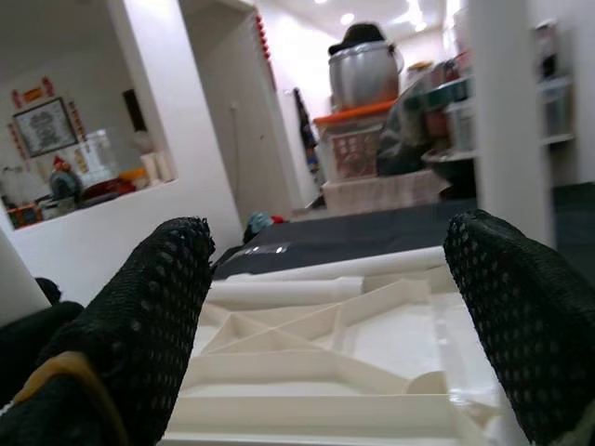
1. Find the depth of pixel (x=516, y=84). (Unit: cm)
14.7 cm
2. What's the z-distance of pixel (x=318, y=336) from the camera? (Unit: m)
0.435 m
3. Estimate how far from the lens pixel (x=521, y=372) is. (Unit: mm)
69 mm
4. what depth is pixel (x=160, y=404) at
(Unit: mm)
67 mm
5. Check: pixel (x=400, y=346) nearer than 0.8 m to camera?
Yes
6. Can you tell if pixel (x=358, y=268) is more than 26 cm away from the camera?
Yes
